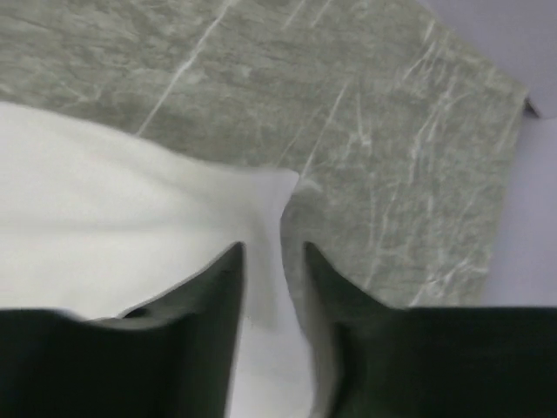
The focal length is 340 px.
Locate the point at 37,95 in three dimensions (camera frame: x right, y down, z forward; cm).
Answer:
(-14.6, -6.6, 19.9)

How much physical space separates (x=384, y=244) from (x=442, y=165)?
106 millimetres

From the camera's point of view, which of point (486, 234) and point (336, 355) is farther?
point (486, 234)

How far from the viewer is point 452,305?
36.1 centimetres

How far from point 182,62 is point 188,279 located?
0.488ft

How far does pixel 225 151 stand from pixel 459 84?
0.26 metres

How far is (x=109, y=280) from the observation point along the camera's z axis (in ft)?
0.70

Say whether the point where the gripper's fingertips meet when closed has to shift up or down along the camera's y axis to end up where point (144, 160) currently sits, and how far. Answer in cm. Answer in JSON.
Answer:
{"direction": "up", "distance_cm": 4.9}

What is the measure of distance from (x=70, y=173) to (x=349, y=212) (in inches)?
8.23

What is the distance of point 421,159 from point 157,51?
24.9cm

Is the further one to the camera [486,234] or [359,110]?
[486,234]

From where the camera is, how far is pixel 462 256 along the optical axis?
0.36 m

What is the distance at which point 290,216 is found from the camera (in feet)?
0.90

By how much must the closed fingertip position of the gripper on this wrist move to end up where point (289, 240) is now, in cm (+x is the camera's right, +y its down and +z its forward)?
(0.9, 0.8, 12.5)

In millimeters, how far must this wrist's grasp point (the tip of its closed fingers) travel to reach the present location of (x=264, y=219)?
111

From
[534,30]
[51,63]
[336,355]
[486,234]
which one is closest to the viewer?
[336,355]

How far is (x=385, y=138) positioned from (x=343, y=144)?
0.05 m

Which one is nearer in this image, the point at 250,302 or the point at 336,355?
the point at 336,355

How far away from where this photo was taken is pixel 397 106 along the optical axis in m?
0.32

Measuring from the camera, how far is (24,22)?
19.5 centimetres

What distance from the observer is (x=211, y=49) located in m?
0.24

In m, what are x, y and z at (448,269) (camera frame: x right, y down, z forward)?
(0.171, 0.065, 0.356)

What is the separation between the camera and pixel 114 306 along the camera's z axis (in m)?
0.21

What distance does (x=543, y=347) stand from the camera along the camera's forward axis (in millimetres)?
31

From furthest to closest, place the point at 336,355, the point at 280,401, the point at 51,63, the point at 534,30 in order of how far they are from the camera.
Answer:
1. the point at 534,30
2. the point at 280,401
3. the point at 51,63
4. the point at 336,355

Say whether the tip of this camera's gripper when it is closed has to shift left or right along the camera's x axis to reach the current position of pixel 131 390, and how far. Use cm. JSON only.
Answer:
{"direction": "left", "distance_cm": 1.6}

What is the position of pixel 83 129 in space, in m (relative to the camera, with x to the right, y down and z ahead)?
(-0.125, -0.048, 0.209)
